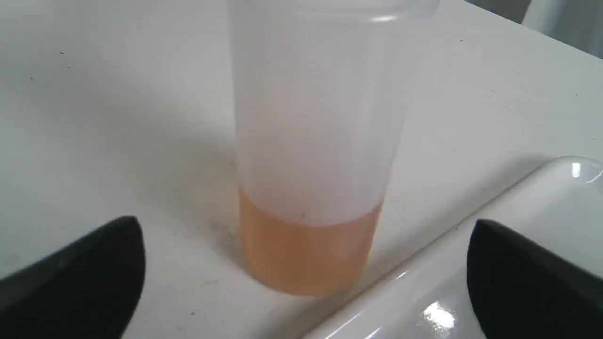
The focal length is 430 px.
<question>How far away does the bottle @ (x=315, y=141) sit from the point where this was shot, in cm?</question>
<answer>Looking through the camera, the bottle @ (x=315, y=141) is about 14.0 centimetres away.</answer>
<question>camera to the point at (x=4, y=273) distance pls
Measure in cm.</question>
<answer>From the lens, the point at (x=4, y=273) is about 20.7 centimetres away.</answer>
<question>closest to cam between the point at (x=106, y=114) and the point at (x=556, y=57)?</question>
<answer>Of the point at (x=106, y=114) and the point at (x=556, y=57), the shallower in depth is the point at (x=106, y=114).</answer>
